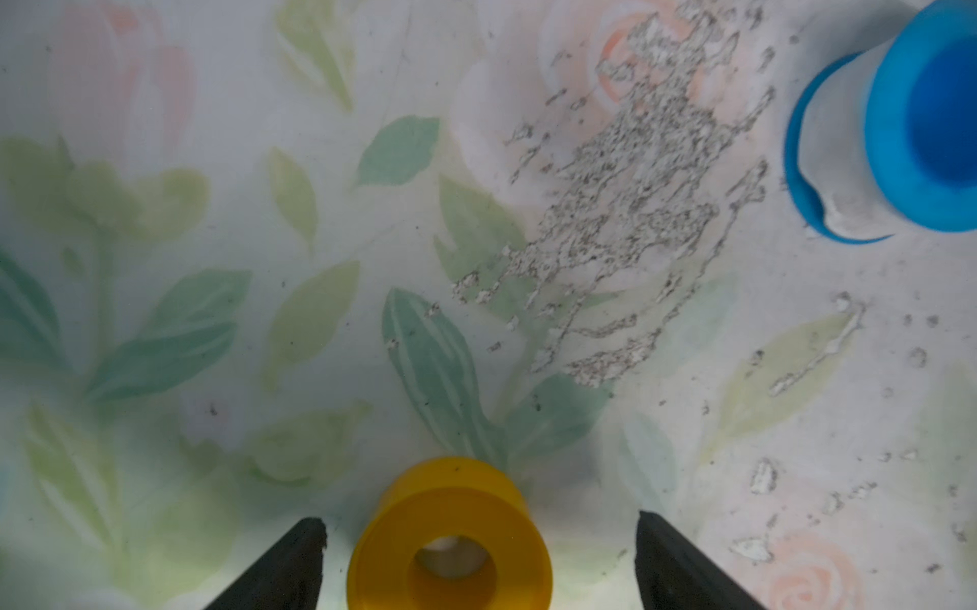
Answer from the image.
sideways and vertical correction to aim the gripper at the yellow sealing tape roll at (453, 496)? A rough figure will do. Tell me briefly. The offset is 1 centimetre left and 1 centimetre up.
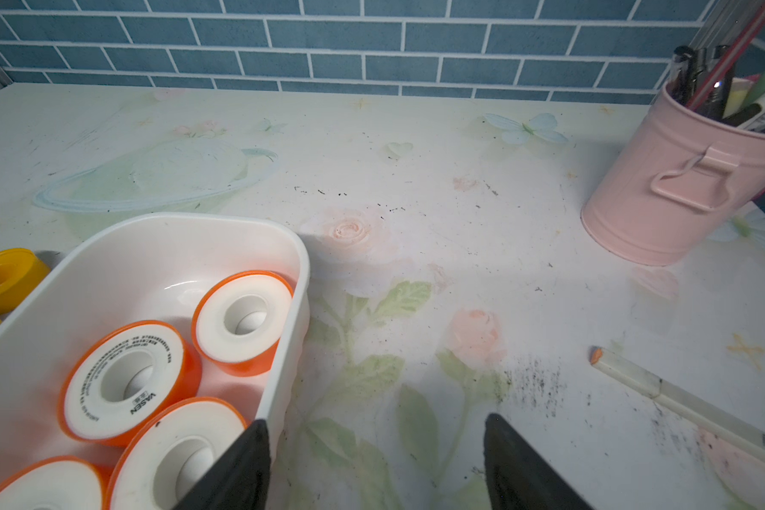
sideways and vertical correction to aim the gripper at the pink cup? A rough figure will do. Tell me briefly. The offset is 23 centimetres right and 5 centimetres up.
